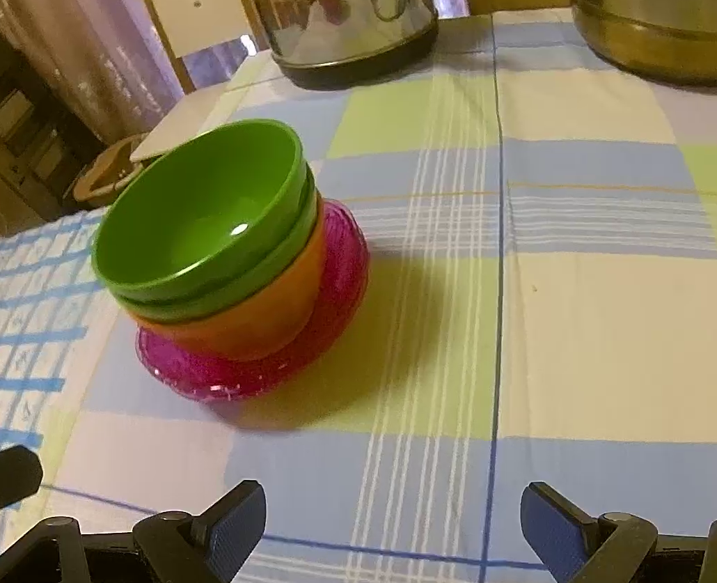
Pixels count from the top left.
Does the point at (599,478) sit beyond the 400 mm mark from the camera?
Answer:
Nope.
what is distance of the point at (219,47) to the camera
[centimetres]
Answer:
163.0 cm.
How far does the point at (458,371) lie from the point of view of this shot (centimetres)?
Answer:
32.4 cm.
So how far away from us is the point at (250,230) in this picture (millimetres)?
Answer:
263 mm.
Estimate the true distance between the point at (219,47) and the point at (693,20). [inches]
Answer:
62.6 in.
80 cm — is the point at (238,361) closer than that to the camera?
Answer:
Yep.
